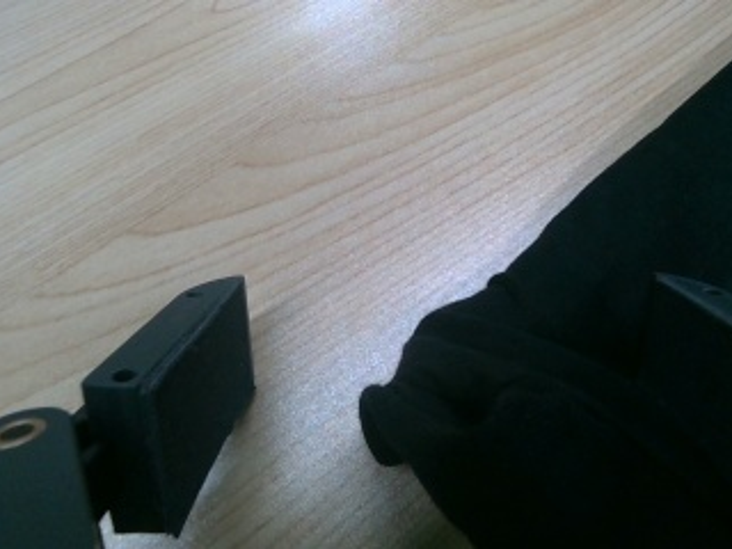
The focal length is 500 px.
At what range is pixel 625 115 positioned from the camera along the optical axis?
0.424 feet

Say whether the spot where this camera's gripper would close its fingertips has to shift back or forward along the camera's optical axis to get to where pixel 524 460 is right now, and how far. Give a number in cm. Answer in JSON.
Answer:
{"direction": "back", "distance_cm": 3.6}

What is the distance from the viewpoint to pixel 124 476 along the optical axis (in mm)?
63

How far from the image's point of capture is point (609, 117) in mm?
129

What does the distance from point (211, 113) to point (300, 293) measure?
5.7cm

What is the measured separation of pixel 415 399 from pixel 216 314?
0.117 ft

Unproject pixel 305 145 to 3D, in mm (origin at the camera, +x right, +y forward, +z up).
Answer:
(-15, 128, 33)

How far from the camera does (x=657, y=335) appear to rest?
0.279 feet

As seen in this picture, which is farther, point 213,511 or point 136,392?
point 213,511

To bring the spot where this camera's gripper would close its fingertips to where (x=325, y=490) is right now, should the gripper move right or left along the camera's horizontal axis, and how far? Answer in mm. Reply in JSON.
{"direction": "left", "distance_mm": 23}

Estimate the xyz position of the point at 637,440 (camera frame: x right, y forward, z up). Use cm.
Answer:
(4.4, 7.8, -2.7)

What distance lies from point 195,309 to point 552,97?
0.355 ft

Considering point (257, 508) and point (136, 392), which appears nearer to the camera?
point (136, 392)

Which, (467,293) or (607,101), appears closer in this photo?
(467,293)

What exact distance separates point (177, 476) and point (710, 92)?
0.466ft

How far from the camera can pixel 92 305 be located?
11.2cm

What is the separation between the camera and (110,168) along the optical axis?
12.6 cm

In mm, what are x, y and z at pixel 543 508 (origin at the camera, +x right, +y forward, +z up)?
(27, 75, -36)

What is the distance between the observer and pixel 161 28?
145 millimetres

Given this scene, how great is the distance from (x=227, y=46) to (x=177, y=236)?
0.06m

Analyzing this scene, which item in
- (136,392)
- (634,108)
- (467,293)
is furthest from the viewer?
(634,108)

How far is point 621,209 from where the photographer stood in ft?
0.33

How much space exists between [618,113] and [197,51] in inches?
4.62

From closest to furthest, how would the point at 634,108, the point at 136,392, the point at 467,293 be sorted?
the point at 136,392
the point at 467,293
the point at 634,108

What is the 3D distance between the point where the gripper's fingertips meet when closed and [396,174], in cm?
3.5

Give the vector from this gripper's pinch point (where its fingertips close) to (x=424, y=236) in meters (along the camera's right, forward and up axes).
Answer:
(-0.002, 0.003, 0.016)

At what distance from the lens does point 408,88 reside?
134 mm
